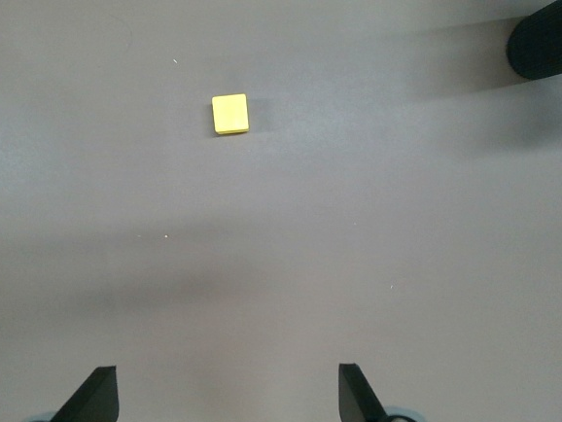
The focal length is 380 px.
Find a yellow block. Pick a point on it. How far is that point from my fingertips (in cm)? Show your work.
Where the fingertips would meet: at (228, 371), depth ≈ 16.4 cm
Yellow block: at (229, 107), depth ≈ 54.7 cm
Ahead = object depth − fingertip depth = 54.7 − 16.4 = 38.3 cm
Right of the fingertips ≈ -2.3 cm
Down from the fingertips ≈ -24.5 cm
Total distance = √(ahead² + right² + down²) = √(38.3² + (-2.3)² + (-24.5)²) = 45.5 cm
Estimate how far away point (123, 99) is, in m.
0.590
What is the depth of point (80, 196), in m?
0.616
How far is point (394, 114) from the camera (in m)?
0.595
